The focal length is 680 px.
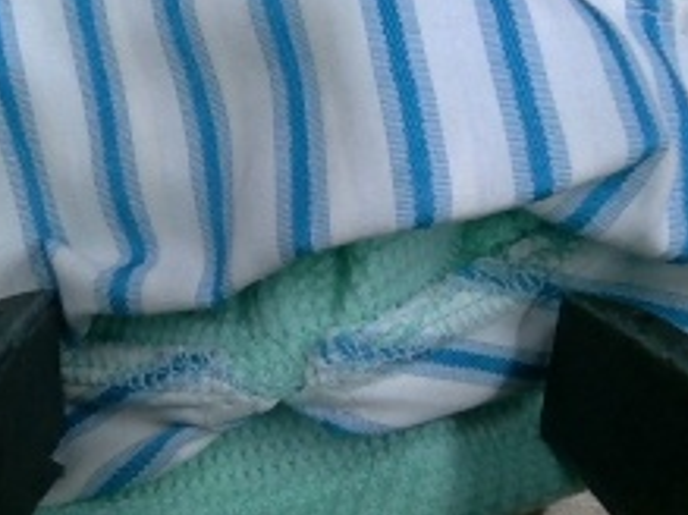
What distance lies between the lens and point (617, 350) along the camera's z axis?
0.080 m

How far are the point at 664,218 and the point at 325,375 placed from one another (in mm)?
42

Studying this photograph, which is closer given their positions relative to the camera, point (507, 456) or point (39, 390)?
point (39, 390)

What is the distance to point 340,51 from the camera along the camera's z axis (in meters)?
0.076

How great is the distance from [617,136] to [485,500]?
0.159 ft

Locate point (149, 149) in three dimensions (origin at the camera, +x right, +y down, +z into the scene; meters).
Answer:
(-0.023, -0.013, 0.078)

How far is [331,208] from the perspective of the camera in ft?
0.255

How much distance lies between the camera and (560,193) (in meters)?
0.081

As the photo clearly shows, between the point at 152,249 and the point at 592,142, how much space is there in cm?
5.1

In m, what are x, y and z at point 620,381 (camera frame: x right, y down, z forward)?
(0.030, 0.014, 0.080)

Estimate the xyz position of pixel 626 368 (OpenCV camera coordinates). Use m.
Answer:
(0.031, 0.012, 0.079)

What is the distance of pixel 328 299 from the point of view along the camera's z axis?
8.8 cm

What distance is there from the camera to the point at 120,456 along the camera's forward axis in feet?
0.275

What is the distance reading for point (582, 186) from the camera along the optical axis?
0.263 ft

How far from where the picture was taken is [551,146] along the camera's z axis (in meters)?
0.078

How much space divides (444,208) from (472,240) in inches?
0.58

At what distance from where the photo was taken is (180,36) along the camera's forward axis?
7.7 centimetres

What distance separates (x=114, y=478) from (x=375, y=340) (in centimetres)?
3.8
